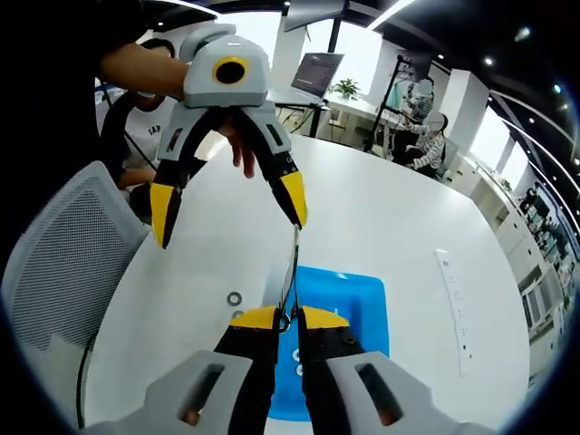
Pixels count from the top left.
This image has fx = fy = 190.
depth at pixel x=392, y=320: 23 cm
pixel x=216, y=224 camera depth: 30 cm
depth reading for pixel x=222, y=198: 35 cm
